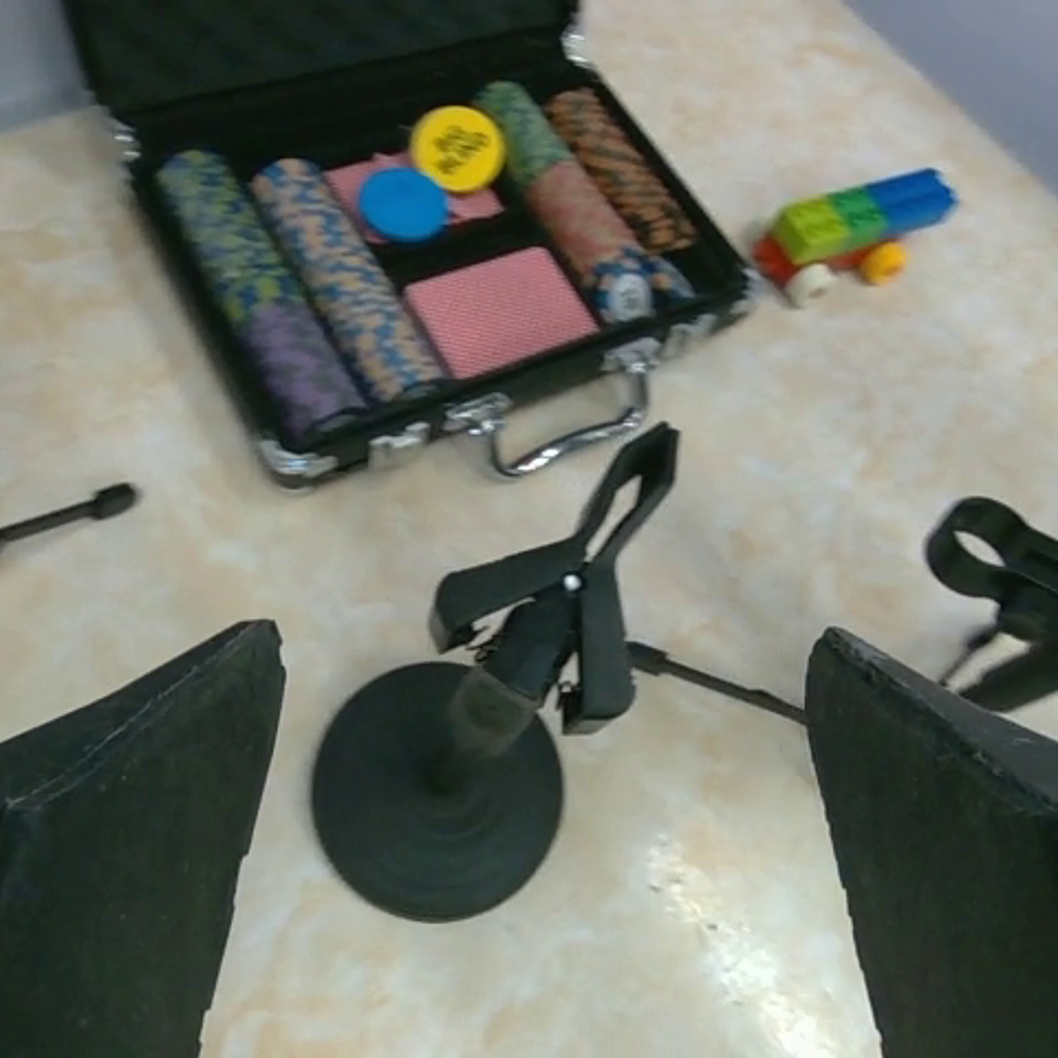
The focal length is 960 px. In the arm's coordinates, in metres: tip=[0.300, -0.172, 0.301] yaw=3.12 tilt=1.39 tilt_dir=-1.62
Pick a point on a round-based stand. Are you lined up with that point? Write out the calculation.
Round-based stand: pixel (437, 849)
Where the gripper would land if lowered vertically: (409, 905)
Gap right in the picture ≈ 0.010 m
Gap up in the picture ≈ 0.022 m
Picture right, in the arm's axes = (cos(yaw), sin(yaw)) = (cos(3.12), sin(3.12)) = (-1.000, 0.022)
Picture up, in the arm's axes = (-sin(yaw), cos(yaw)) = (-0.022, -1.000)
Move = gap right * picture right + gap up * picture up = 0.010 * (-1.000, 0.022) + 0.022 * (-0.022, -1.000) = (-0.010, -0.022) m
Goal = tip + move = (0.300, -0.172) + (-0.010, -0.022) = (0.290, -0.194) m
Distance to move = sqrt((-0.010)^2 + (-0.022)^2) = 0.024 m
Lined up (within 0.02 m)? 0.024 >= 0.02, so no
